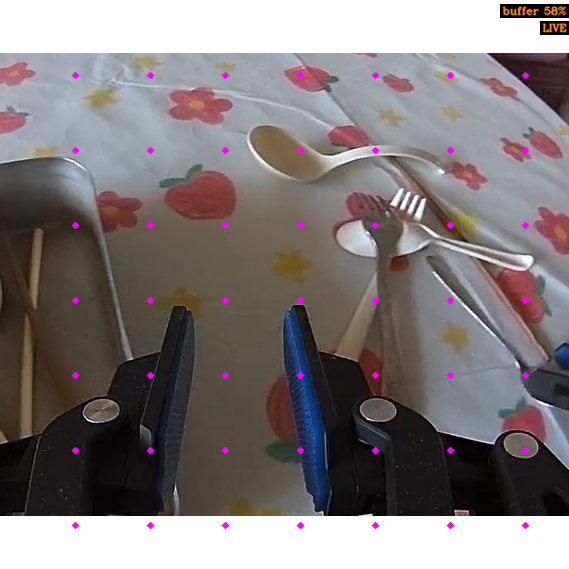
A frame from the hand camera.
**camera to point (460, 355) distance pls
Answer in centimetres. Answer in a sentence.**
Relative to the camera, point (460, 355) sits at a depth of 27.3 cm.

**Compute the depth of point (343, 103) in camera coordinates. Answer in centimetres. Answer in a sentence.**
The distance from the camera to point (343, 103) is 41.1 cm.

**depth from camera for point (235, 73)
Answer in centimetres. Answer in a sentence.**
Looking through the camera, point (235, 73) is about 41.0 cm away.

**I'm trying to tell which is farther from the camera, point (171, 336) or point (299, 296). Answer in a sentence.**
Out of point (171, 336) and point (299, 296), the one further from the camera is point (299, 296).

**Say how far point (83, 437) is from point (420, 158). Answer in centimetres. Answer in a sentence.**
Point (83, 437) and point (420, 158) are 33.8 cm apart.

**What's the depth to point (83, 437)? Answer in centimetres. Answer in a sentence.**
In this image, the depth of point (83, 437) is roughly 7.3 cm.

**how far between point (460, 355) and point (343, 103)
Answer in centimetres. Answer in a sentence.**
The real-world distance between point (460, 355) and point (343, 103) is approximately 25.6 cm.

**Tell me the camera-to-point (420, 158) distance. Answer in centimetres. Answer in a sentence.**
Relative to the camera, point (420, 158) sits at a depth of 35.4 cm.

